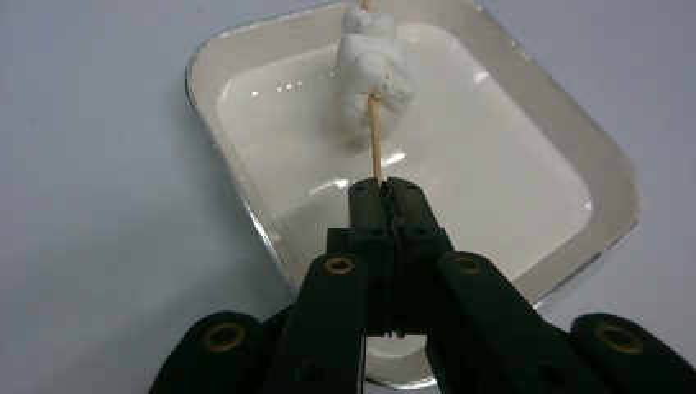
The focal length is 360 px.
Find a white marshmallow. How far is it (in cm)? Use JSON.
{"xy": [368, 23], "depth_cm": 12.1}
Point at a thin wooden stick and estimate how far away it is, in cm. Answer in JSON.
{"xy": [373, 102], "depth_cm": 11.5}
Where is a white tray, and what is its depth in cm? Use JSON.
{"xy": [521, 171], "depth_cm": 16.2}
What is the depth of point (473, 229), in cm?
14.5
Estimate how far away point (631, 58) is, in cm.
21.8
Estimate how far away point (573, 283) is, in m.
0.14
